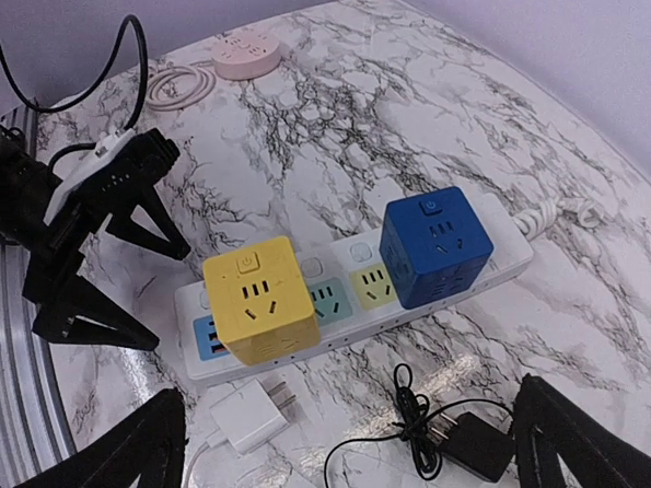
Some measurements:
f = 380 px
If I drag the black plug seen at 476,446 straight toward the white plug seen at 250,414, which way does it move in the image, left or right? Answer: Left.
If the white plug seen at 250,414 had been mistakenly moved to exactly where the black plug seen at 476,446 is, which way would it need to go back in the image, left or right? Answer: Left.
